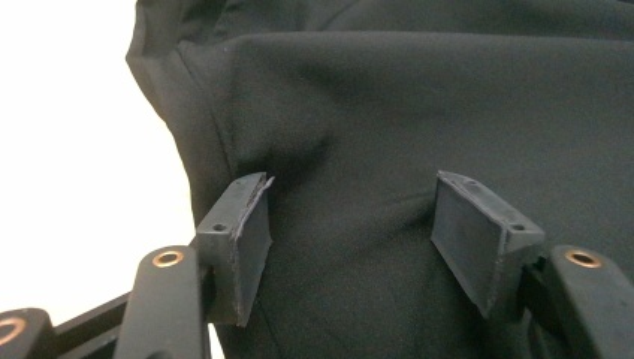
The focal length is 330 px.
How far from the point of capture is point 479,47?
16.0 cm

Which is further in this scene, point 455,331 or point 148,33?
point 148,33

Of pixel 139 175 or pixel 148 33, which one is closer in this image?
pixel 139 175

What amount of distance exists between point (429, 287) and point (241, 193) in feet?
0.197

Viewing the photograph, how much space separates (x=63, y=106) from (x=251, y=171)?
0.336 feet

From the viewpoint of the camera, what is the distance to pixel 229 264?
6.9cm

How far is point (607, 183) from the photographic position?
11.9 centimetres

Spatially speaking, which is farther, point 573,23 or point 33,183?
point 573,23

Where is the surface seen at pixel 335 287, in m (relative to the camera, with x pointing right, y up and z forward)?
(0.005, -0.031, 0.094)

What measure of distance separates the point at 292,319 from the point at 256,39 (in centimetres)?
12.4

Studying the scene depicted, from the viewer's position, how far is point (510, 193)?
4.54 inches

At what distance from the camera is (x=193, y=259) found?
6.4 centimetres

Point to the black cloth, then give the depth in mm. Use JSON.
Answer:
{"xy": [389, 97], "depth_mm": 144}

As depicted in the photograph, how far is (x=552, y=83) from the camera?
0.155 metres

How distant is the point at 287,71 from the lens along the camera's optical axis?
147 mm

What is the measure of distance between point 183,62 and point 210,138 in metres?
0.060

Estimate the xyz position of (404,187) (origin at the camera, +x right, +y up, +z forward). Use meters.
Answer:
(0.031, -0.003, 0.116)

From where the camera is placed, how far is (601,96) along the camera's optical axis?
15.1cm
